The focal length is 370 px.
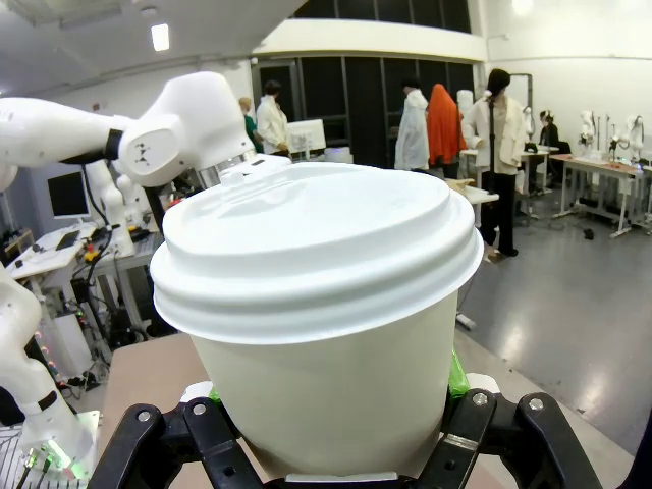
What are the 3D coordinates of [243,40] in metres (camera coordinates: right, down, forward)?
(-1.188, -3.072, 4.691)

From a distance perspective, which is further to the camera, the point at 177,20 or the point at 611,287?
the point at 177,20

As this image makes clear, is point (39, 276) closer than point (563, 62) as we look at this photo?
Yes

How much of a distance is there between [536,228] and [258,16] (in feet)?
13.32

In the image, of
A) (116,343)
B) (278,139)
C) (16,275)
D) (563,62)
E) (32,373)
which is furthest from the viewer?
(563,62)

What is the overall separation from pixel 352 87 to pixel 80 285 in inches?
229.13

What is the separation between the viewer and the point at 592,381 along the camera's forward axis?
5.256ft

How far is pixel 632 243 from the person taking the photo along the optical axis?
3212mm

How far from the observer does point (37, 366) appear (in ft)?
1.94

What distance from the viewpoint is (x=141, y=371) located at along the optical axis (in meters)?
0.76

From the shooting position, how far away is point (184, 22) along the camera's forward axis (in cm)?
332.9

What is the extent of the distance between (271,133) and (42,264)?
9.702 ft

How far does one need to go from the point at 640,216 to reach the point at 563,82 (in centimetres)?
280.4

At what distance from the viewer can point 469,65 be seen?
21.978ft

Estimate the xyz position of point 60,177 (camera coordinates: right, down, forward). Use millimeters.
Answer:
(-2142, -604, 2419)

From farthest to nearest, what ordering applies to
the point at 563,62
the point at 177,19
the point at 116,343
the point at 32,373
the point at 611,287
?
1. the point at 563,62
2. the point at 177,19
3. the point at 611,287
4. the point at 116,343
5. the point at 32,373

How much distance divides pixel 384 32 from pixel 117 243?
6.08 meters

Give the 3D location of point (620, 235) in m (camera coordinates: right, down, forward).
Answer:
(3.525, -0.201, 3.448)

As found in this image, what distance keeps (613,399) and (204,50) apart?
6.17 metres

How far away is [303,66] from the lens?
19.689 ft

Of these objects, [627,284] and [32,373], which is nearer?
[32,373]

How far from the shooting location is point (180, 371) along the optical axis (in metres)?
0.76

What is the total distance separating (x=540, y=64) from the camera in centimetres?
529.8
